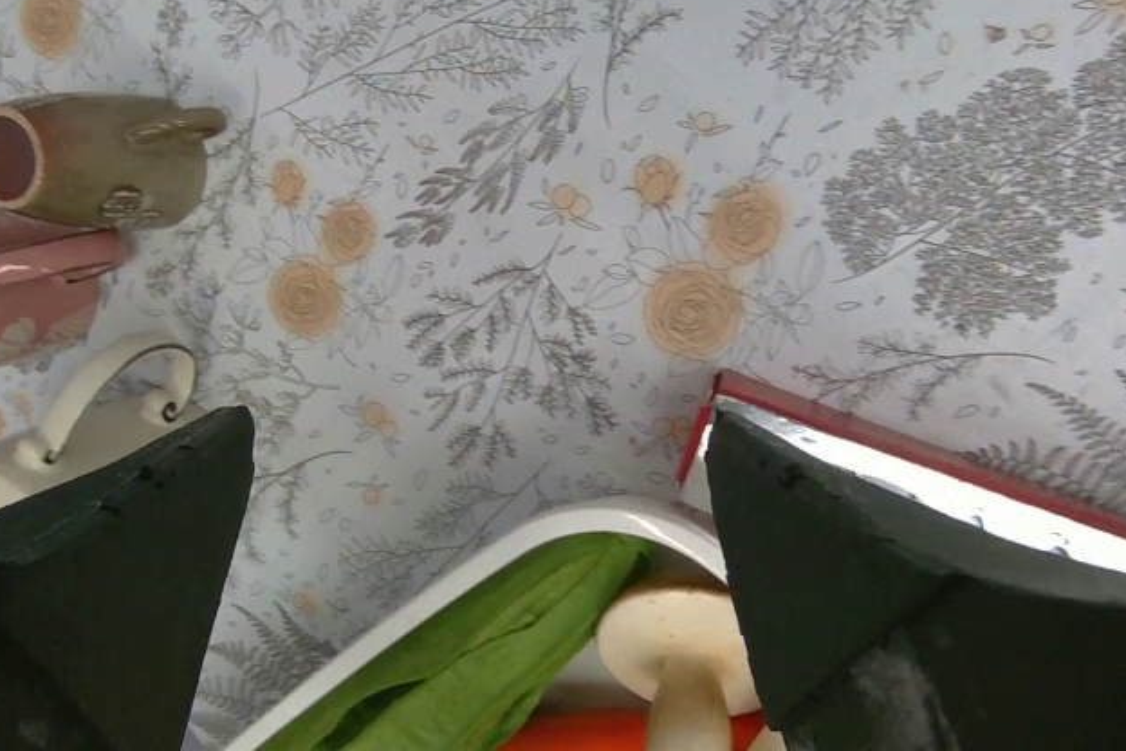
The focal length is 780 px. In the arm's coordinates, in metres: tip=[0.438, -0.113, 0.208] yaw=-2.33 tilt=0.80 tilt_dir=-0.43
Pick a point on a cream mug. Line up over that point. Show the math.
Cream mug: at (85, 434)
Spot straight below the gripper: (624, 314)
Offset right in the picture ≈ -0.225 m
Offset up in the picture ≈ -0.055 m
Picture right, in the arm's axes = (cos(yaw), sin(yaw)) = (cos(-2.33), sin(-2.33)) = (-0.688, -0.725)
Picture up, in the arm's axes = (-sin(yaw), cos(yaw)) = (0.725, -0.688)
Move = offset right × picture right + offset up × picture up = -0.225 × (-0.688, -0.725) + (-0.055) × (0.725, -0.688) = (0.115, 0.201) m
New position = tip + move = (0.438, -0.113) + (0.115, 0.201) = (0.553, 0.088) m
Distance to move = √(0.115² + 0.201²) = 0.232 m
Lined up before the move (within 0.02 m)? 0.232 ≥ 0.02, so no
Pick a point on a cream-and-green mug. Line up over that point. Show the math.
Cream-and-green mug: at (85, 159)
Spot straight below the gripper: (624, 314)
Offset right in the picture ≈ -0.214 m
Offset up in the picture ≈ 0.064 m
Picture right, in the arm's axes = (cos(yaw), sin(yaw)) = (cos(-2.33), sin(-2.33)) = (-0.688, -0.725)
Picture up, in the arm's axes = (-sin(yaw), cos(yaw)) = (0.725, -0.688)
Move = offset right × picture right + offset up × picture up = -0.214 × (-0.688, -0.725) + 0.064 × (0.725, -0.688) = (0.194, 0.111) m
New position = tip + move = (0.438, -0.113) + (0.194, 0.111) = (0.632, -0.002) m
Distance to move = √(0.194² + 0.111²) = 0.224 m
Lined up before the move (within 0.02 m)? 0.224 ≥ 0.02, so no
